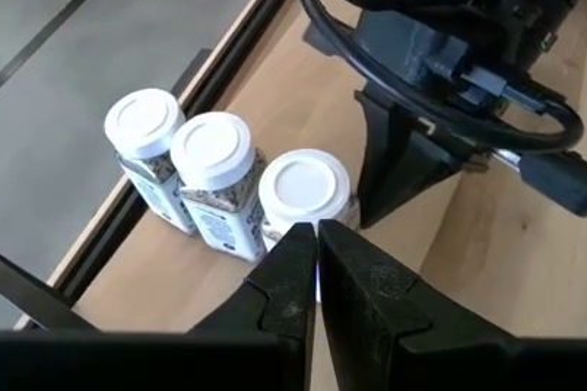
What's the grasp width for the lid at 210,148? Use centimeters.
My estimate is 4 centimeters.
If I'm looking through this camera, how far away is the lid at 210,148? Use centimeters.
Roughly 25 centimeters from the viewpoint.
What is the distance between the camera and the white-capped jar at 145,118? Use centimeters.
Roughly 27 centimeters.
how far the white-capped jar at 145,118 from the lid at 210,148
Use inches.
The distance is about 2 inches.
